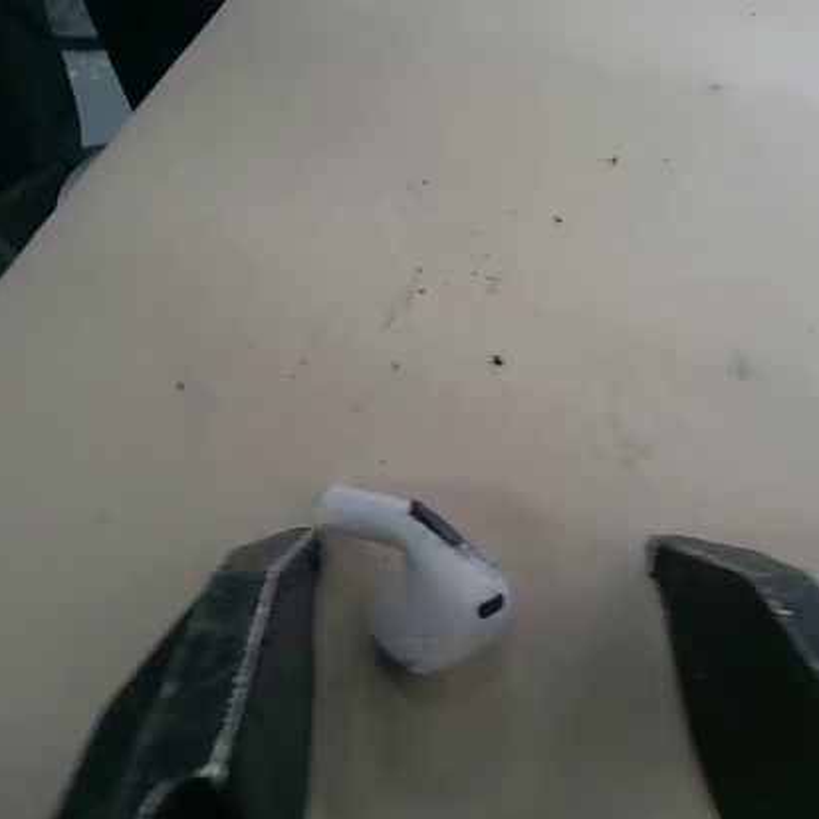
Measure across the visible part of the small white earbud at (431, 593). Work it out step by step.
Real size ≈ 2.3 cm
Opposite edges: (383, 494), (465, 661)
Size in the image = √((465 - 383)² + (661 - 494)²) = 186 px
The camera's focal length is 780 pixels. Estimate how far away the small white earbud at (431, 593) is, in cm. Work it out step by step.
Depth = focal length × real size / size in the image = 780 × 2.3 / 186 = 9.6 cm
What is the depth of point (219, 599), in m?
0.08
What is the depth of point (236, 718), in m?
0.06
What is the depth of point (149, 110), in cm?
16.2
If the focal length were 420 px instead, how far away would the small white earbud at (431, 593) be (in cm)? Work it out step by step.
Depth = focal length × real size / size in the image = 420 × 2.3 / 186 = 5.2 cm
